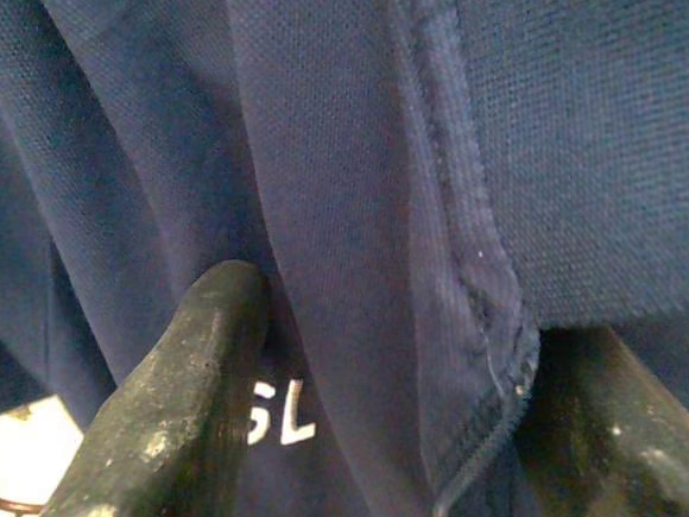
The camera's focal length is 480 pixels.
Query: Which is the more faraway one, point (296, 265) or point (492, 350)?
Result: point (296, 265)
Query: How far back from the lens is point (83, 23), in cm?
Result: 8.7
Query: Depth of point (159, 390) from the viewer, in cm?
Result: 6.0
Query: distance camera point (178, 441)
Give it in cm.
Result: 5.6
